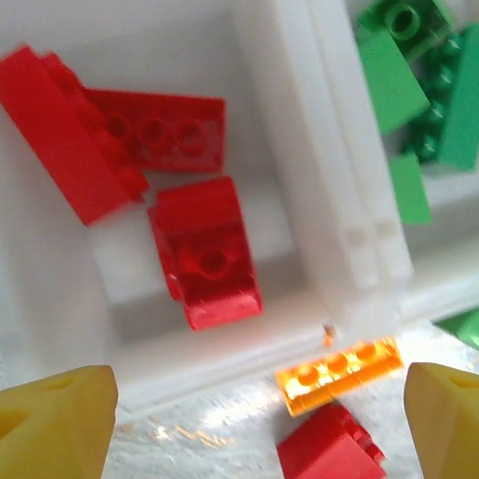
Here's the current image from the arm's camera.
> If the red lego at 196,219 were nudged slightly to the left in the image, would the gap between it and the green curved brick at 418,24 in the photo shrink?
No.
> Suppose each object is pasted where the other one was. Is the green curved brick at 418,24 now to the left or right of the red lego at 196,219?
Left.
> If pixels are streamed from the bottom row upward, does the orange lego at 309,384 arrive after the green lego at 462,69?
No.
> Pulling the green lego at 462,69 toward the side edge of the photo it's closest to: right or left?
Right.
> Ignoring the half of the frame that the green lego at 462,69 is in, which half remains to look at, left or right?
Left.
